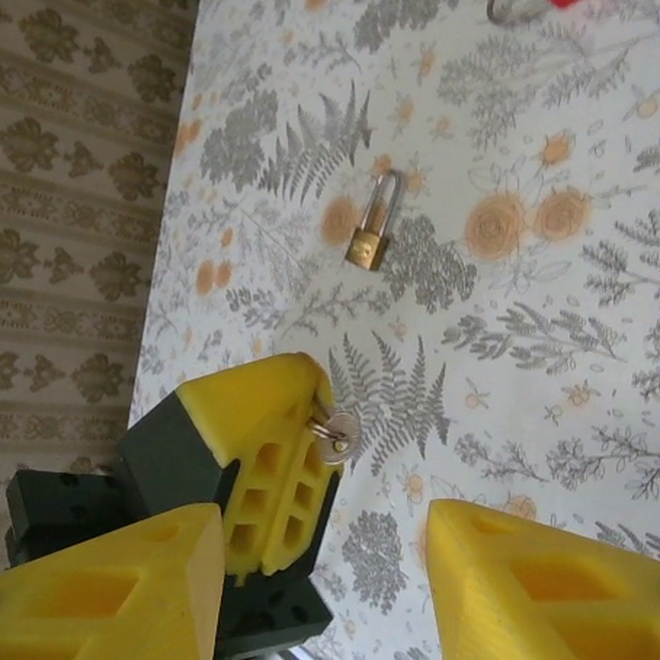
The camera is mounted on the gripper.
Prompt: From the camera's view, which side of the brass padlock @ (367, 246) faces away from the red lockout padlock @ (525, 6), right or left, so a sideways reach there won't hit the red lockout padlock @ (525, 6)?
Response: left

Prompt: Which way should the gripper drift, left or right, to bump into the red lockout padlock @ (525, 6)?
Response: right

